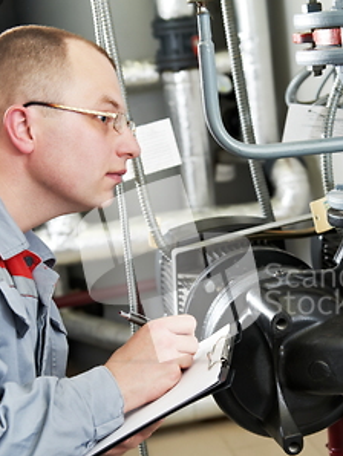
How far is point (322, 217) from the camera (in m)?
0.947
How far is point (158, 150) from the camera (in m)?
1.013
